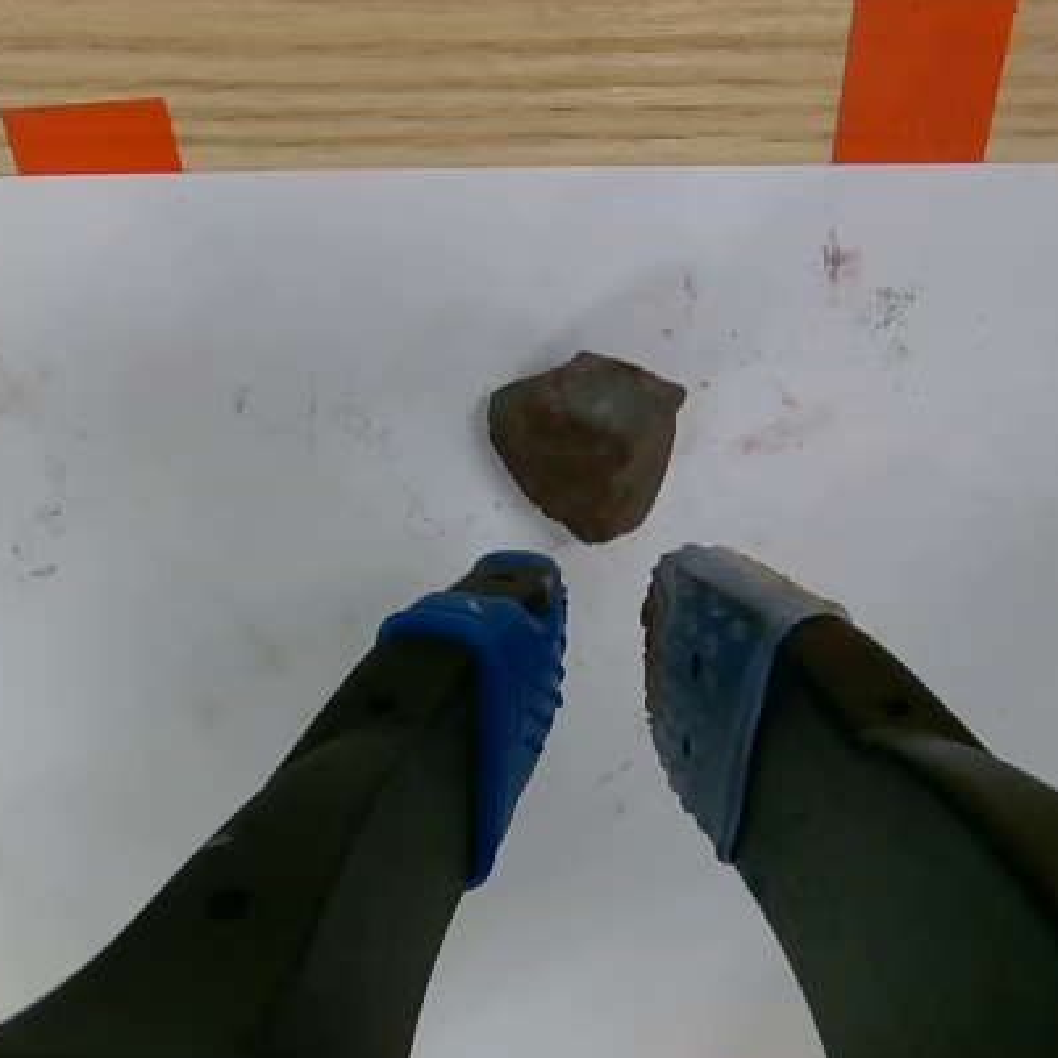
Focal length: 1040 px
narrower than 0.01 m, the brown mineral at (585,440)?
no
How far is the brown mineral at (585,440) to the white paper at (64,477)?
Estimated: 0.075 m.
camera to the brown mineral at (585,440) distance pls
Maybe 0.129 m.
